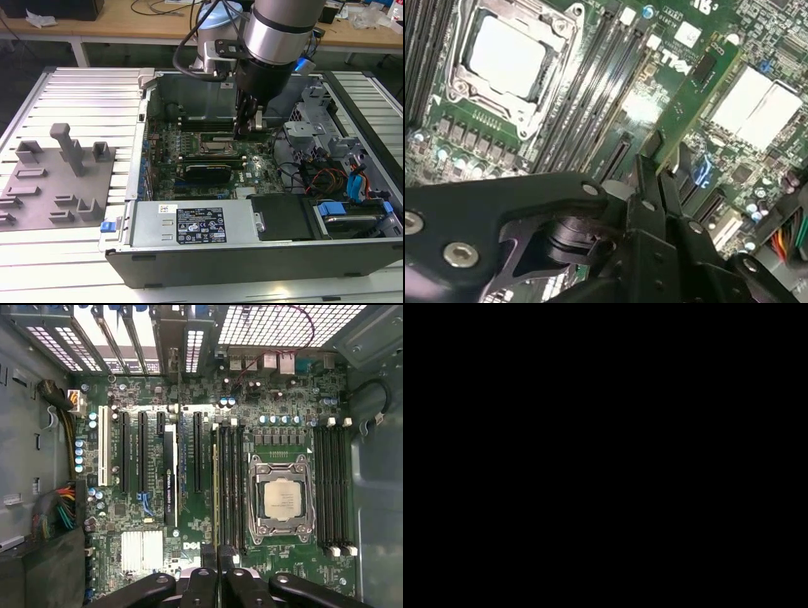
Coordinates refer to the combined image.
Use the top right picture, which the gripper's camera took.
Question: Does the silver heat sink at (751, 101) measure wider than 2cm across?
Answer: Yes.

